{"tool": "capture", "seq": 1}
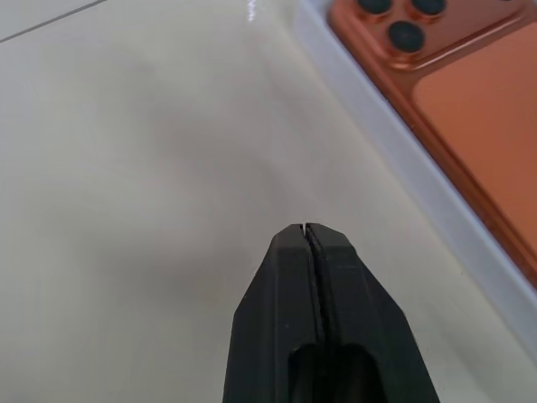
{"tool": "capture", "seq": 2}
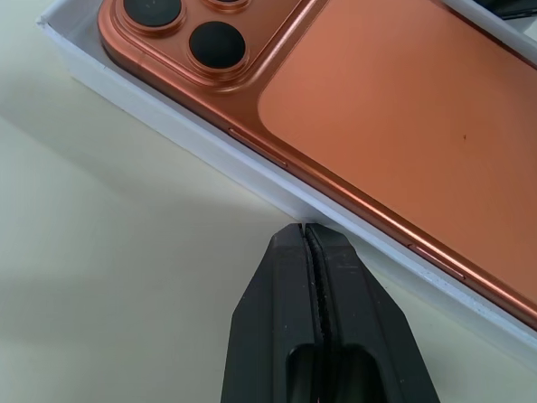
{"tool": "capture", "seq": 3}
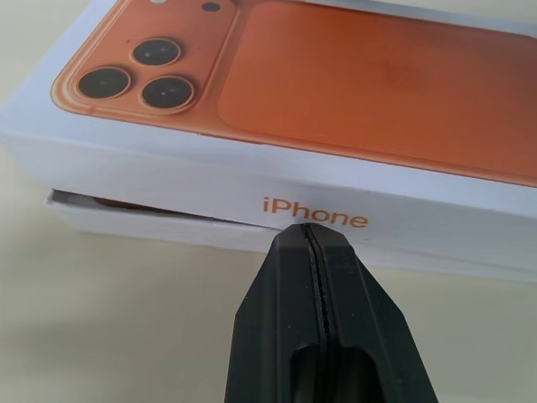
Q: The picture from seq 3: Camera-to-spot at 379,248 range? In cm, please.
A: Approximately 10.5 cm
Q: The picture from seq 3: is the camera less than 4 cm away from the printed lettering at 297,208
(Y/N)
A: N
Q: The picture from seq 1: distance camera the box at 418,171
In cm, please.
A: Approximately 12.8 cm
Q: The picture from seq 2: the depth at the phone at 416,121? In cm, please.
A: Approximately 9.7 cm
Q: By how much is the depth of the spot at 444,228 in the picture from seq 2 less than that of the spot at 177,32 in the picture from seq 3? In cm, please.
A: 2.8 cm
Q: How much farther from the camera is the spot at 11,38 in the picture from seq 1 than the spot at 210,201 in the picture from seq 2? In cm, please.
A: 4.6 cm
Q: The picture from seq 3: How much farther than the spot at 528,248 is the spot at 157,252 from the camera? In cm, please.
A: Approximately 2.4 cm
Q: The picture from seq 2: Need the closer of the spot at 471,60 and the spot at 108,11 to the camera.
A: The spot at 108,11
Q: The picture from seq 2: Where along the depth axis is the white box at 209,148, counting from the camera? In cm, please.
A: Approximately 9.2 cm
